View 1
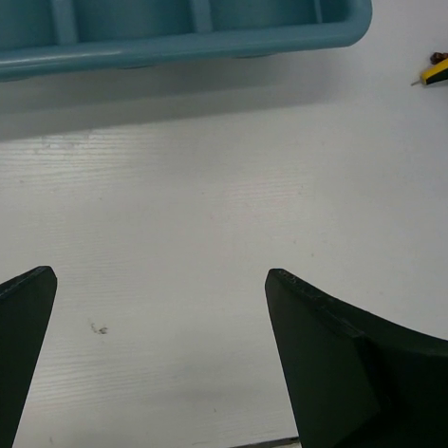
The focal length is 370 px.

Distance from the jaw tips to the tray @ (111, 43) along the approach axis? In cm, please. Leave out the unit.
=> 20.8
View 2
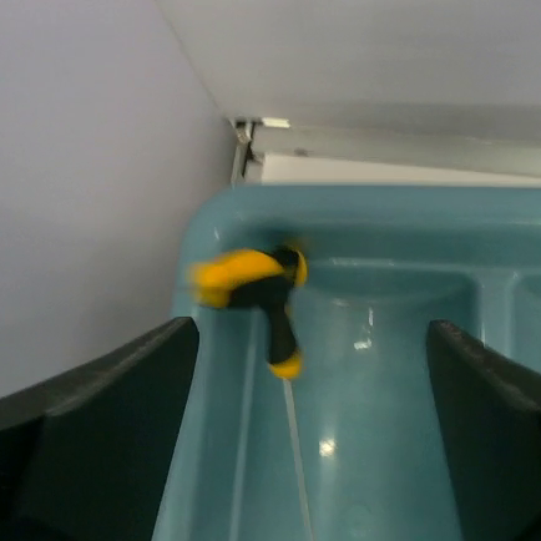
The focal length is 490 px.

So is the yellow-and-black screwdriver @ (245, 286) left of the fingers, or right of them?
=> left
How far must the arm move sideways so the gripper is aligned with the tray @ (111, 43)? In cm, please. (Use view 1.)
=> left 4.3
